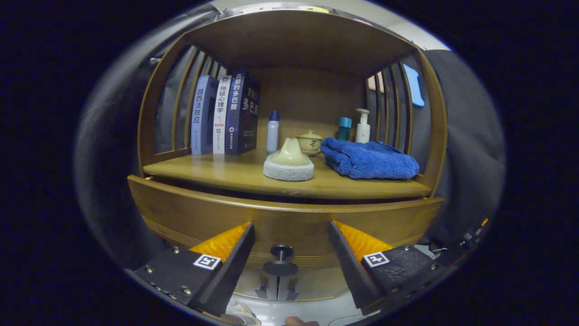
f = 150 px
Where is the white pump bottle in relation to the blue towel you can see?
The white pump bottle is behind the blue towel on the shelf.

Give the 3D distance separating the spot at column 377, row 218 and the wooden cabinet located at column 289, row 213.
10.1 centimeters.

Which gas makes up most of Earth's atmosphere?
Nitrogen

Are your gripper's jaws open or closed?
Open

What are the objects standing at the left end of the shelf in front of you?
Books

